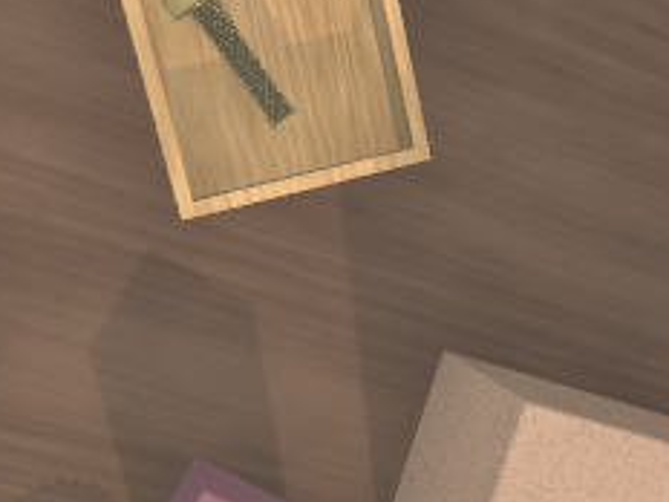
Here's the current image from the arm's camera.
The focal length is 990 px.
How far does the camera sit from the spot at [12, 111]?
I'd estimate 0.299 meters.
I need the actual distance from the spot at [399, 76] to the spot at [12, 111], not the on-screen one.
The distance is about 0.114 meters.
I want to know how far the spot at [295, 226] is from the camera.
Approximately 0.318 meters.
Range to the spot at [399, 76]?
0.298 meters, roughly.
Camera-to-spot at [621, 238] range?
Roughly 0.339 meters.
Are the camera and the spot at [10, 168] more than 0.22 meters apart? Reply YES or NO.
YES
